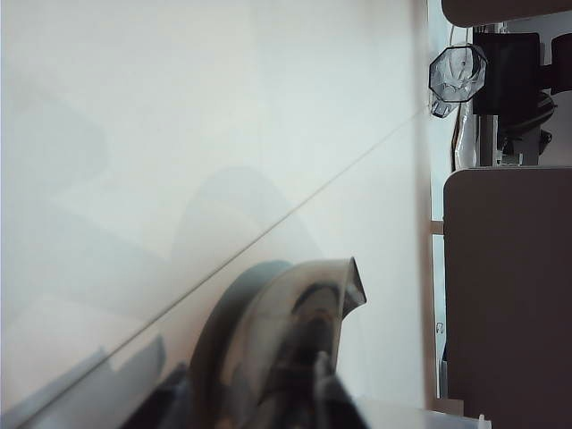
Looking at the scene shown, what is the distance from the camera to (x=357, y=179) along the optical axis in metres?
0.344

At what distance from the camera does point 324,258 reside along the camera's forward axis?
0.942 feet

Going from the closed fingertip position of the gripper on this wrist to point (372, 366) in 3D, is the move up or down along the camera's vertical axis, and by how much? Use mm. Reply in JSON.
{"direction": "down", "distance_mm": 112}

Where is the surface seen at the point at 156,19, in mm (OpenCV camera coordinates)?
(-48, -69, 144)

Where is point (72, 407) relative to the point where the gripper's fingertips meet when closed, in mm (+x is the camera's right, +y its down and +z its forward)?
(-56, 19, 26)

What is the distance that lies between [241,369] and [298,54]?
0.579ft

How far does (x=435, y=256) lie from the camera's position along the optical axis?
709 mm

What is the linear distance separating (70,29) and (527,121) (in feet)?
12.312

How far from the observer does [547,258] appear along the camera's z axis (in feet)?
1.968

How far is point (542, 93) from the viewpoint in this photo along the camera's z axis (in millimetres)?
2030

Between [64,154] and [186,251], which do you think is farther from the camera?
[186,251]

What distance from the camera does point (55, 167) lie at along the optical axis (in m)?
0.114

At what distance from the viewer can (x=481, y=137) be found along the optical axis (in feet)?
10.927

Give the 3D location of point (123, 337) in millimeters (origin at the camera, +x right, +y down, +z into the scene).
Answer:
(-57, 41, 137)

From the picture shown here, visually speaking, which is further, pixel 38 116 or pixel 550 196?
pixel 550 196

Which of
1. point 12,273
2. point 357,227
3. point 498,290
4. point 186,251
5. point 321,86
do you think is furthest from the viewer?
point 498,290

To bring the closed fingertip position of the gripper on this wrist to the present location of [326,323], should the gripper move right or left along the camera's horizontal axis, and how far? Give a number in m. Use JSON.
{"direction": "right", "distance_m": 0.022}

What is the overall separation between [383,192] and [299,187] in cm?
19.2

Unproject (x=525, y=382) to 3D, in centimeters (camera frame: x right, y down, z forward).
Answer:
(38.7, 27.9, 68.1)

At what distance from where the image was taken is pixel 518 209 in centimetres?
59.6

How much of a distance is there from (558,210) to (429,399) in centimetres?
39.6

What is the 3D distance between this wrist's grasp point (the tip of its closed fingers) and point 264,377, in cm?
5.7

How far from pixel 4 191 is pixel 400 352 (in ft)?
1.636

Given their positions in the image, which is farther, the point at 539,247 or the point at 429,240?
the point at 429,240

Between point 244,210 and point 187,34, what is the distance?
0.261 ft

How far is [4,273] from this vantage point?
103 millimetres

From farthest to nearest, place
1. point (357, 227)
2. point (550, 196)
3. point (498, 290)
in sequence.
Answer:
point (498, 290)
point (550, 196)
point (357, 227)
